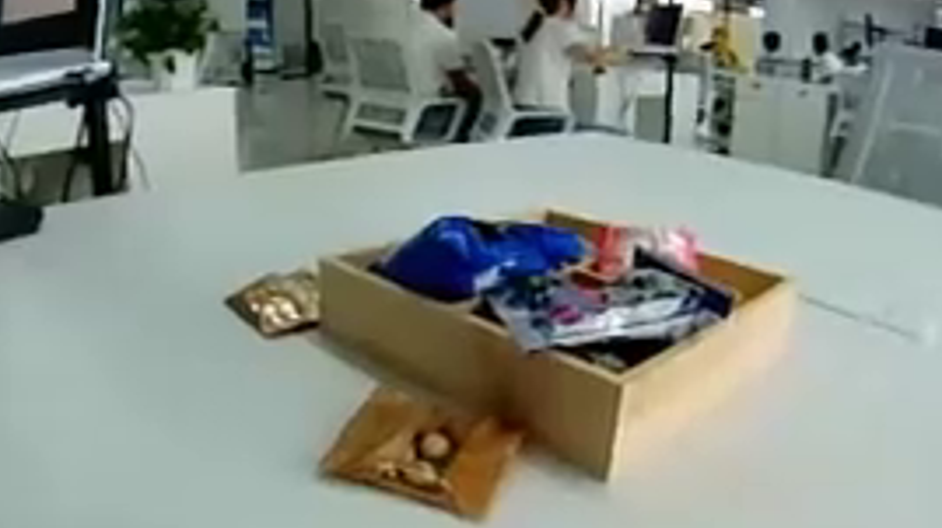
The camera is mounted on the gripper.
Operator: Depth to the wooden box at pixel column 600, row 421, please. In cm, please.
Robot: Looking through the camera, the wooden box at pixel column 600, row 421 is about 28.3 centimeters away.
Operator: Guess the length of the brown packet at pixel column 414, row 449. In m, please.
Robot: Judging from the image, the brown packet at pixel column 414, row 449 is about 0.073 meters long.
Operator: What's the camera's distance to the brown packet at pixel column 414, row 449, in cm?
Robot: The distance between the lens and the brown packet at pixel column 414, row 449 is 29.6 centimeters.
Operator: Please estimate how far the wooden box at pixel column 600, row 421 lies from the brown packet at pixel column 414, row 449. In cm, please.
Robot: Straight-line distance, the wooden box at pixel column 600, row 421 to the brown packet at pixel column 414, row 449: 7.6 centimeters.
